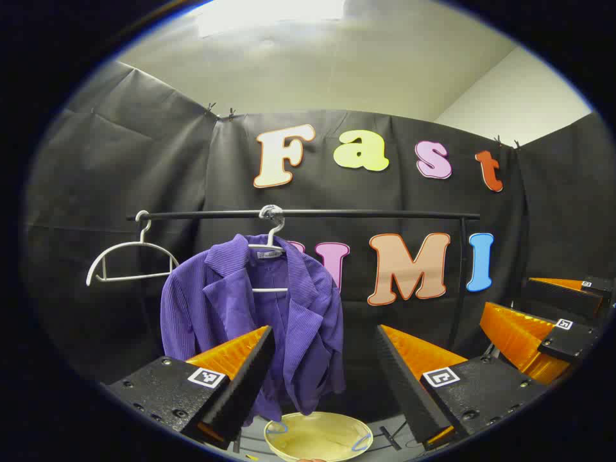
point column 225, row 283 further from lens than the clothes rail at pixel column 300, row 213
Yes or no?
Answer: no
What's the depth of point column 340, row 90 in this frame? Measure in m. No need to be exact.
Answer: About 1.31 m.
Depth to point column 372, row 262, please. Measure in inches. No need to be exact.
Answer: Looks like 26 in.
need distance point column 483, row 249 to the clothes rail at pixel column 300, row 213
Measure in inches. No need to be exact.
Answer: Around 29 in.
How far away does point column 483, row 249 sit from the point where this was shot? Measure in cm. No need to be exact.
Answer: That's 58 cm.
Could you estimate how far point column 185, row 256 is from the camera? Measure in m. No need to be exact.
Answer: Estimated at 0.72 m.
